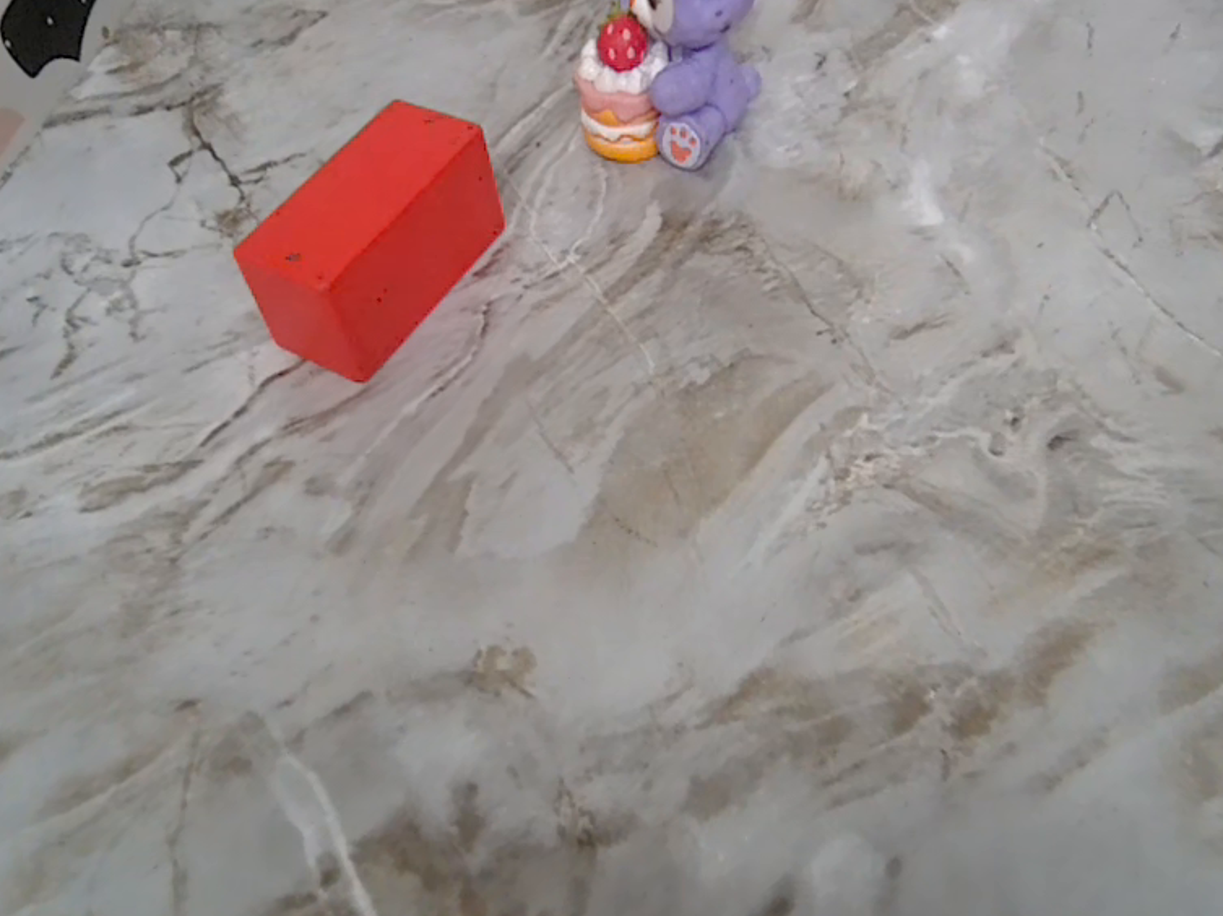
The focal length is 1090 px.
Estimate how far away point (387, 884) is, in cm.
17.9
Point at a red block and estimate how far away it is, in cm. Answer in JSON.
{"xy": [367, 246], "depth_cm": 23.3}
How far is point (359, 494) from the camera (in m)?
0.228
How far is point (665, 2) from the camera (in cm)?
24.9
